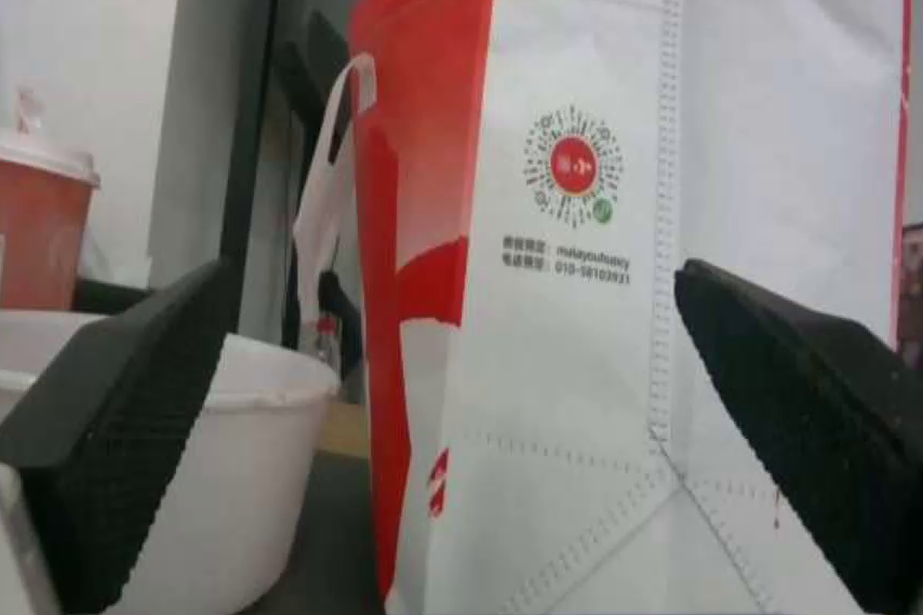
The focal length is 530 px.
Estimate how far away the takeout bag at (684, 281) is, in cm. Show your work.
True size ≈ 28.4 cm
Edges: (361, 263), (895, 293)
Size in pixels = √((895 - 361)² + (293 - 263)²) = 535 px
Depth = focal length × true size / size in pixels = 530 × 28.4 / 535 = 28.1 cm
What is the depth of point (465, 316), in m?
0.28
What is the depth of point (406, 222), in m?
0.31
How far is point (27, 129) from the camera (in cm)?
46.2
